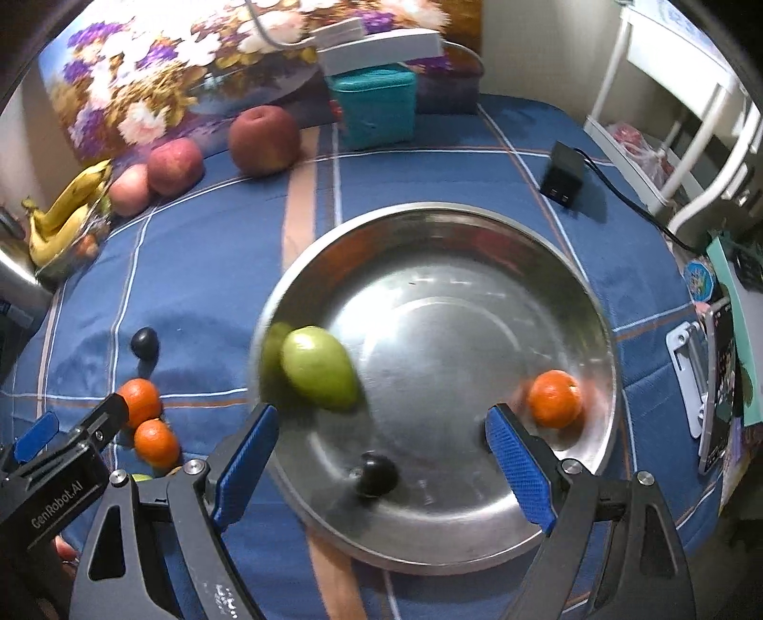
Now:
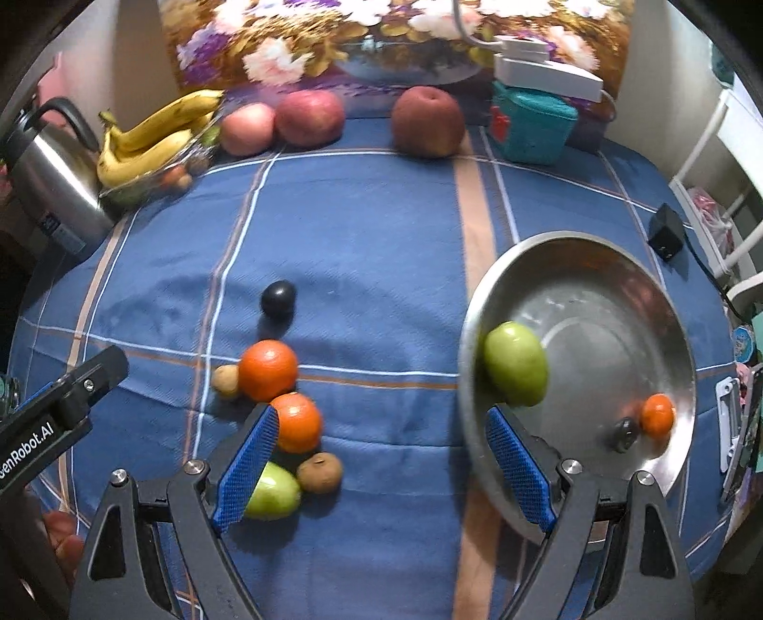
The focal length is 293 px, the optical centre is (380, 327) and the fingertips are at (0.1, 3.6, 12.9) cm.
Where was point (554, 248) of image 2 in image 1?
[371, 230]
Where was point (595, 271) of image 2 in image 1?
[441, 241]
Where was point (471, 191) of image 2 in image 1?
[301, 197]
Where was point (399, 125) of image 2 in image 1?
[235, 153]
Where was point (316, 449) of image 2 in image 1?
[177, 463]
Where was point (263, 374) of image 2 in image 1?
[131, 406]
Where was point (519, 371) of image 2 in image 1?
[304, 378]
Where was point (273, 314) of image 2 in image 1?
[142, 357]
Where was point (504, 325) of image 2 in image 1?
[296, 332]
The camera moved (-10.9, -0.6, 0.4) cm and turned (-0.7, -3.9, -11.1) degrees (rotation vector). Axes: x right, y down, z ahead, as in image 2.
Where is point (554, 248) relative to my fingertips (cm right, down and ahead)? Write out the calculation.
Match in image 1: (371, 230)
Lens distortion: too large to triangulate
Depth ≈ 18.2 cm
Right of the camera ≈ 12.8 cm
Down from the camera ≈ -5.9 cm
From the fingertips = (right, down, depth) − fingertips = (12.8, -5.9, 18.2) − (0.1, 3.6, 12.9) = (12.7, -9.5, 5.3) cm
Would closing now pinch that exact spot? no
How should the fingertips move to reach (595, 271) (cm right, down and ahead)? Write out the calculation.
Match in image 1: (441, 241)
Lens distortion: too large to triangulate
Depth ≈ 19.0 cm
Right of the camera ≈ 17.7 cm
Down from the camera ≈ -4.7 cm
From the fingertips = (right, down, depth) − fingertips = (17.7, -4.7, 19.0) − (0.1, 3.6, 12.9) = (17.6, -8.3, 6.1) cm
Would closing now pinch that exact spot? no
